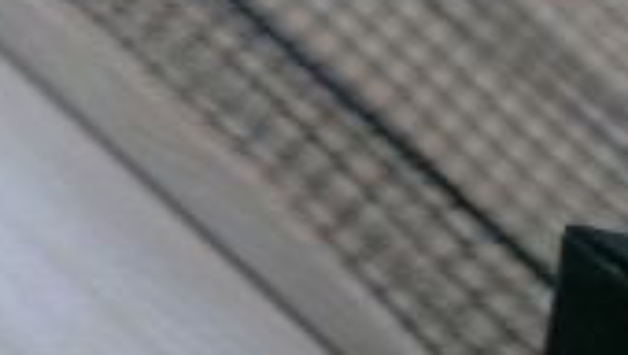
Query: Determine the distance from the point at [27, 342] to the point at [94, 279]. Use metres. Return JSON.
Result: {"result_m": 0.027}
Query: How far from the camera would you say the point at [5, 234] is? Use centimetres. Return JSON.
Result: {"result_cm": 22.7}
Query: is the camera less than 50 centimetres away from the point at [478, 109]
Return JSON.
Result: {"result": true}
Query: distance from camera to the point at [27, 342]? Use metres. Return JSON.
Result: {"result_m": 0.217}
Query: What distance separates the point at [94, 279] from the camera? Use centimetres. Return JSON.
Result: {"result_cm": 23.1}
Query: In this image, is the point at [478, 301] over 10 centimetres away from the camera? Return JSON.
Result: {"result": true}
